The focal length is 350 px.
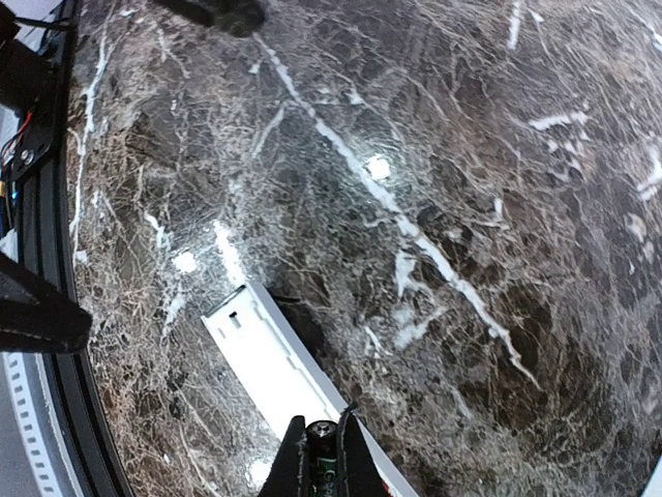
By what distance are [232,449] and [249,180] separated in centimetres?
14.4

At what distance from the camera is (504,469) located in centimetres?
13.0

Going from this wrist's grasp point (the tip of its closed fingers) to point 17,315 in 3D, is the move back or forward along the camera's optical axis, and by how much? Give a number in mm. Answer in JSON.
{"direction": "back", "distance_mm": 42}

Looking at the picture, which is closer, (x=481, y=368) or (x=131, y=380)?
(x=481, y=368)

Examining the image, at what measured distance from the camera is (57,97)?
24.8 centimetres

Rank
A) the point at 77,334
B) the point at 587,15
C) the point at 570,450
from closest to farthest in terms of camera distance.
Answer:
the point at 77,334 → the point at 570,450 → the point at 587,15

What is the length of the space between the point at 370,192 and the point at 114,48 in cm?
27.6

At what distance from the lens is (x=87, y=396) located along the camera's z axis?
18.8 centimetres

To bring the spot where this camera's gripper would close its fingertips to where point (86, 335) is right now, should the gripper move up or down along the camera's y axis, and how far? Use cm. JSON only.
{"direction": "up", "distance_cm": 3.3}

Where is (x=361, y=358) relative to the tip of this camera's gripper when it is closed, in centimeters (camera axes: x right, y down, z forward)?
(1.8, -0.2, 6.3)

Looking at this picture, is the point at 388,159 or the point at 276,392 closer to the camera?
the point at 276,392

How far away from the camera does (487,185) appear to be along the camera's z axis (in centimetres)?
15.7

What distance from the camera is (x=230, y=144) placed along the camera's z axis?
194mm

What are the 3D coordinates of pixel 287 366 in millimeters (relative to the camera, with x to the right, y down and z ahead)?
(-14, 48, 140)

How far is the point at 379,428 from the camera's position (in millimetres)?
148

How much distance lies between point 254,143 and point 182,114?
0.209ft

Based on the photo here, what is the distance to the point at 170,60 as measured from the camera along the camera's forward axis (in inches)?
8.82

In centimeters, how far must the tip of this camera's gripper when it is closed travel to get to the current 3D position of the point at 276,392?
4.9

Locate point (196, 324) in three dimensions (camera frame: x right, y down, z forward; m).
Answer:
(-0.067, 0.040, 0.178)

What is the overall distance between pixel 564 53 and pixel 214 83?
0.224m

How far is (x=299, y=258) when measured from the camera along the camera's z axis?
17.2 centimetres

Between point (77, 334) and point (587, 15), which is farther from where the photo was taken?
point (587, 15)

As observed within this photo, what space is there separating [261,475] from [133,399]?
89mm

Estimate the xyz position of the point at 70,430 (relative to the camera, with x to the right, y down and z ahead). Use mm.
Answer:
(-179, 129, 187)

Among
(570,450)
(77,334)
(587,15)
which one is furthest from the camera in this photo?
(587,15)

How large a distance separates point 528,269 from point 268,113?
16.1cm

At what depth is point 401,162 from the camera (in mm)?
169
